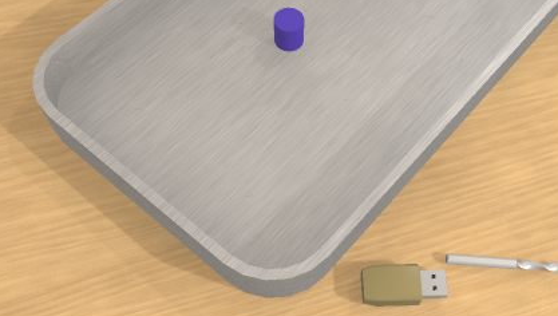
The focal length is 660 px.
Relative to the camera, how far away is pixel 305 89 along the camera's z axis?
1.120 feet

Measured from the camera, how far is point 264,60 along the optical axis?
0.35 metres

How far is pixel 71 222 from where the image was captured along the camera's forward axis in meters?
0.31

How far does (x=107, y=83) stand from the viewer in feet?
1.13

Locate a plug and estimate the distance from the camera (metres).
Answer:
[402,284], 0.281 metres

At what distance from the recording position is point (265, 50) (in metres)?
0.35

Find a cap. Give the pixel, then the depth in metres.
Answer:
(288, 28), 0.340 metres

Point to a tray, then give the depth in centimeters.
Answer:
[325, 102], 33.7 centimeters

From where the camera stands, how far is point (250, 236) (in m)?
0.30
